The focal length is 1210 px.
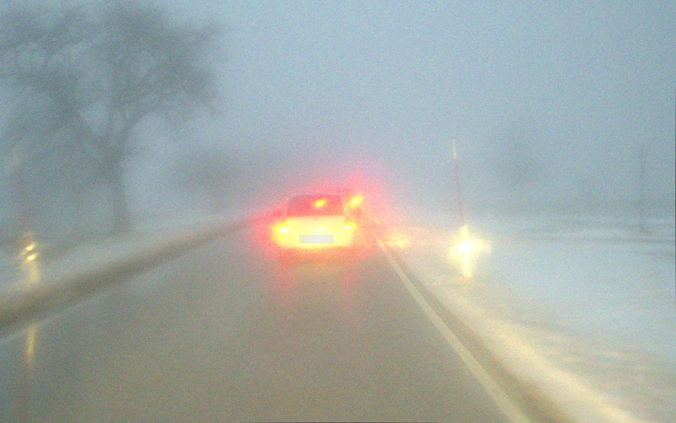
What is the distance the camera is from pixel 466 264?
62.2ft

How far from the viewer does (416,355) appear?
11.1 metres

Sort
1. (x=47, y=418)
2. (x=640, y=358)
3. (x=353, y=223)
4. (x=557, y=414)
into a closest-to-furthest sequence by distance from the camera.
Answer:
(x=557, y=414), (x=640, y=358), (x=47, y=418), (x=353, y=223)

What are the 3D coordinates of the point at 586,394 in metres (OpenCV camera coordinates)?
(1.91, 1.42, 9.20)

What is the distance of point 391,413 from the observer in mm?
8314

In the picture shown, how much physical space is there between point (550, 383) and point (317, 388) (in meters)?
1.97

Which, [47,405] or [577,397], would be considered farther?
[47,405]

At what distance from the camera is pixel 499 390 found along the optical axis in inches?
371

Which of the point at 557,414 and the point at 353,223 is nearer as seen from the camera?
the point at 557,414

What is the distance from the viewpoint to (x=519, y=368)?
1045cm

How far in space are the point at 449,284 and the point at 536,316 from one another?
4.72 metres

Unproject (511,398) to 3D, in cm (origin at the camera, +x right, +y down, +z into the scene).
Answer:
(130, 140, 892)

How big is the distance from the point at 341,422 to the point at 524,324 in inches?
215

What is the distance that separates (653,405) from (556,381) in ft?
4.84

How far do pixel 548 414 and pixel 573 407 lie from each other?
44cm

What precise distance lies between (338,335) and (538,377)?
3.26m

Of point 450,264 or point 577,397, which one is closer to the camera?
point 577,397

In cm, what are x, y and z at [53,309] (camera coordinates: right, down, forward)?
(-370, 133, 1584)

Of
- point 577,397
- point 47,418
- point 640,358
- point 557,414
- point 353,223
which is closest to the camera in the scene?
point 557,414

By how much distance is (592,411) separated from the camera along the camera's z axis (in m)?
8.41

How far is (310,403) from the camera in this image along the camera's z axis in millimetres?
8715

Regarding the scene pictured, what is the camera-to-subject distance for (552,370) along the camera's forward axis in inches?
407

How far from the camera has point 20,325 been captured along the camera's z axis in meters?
13.8
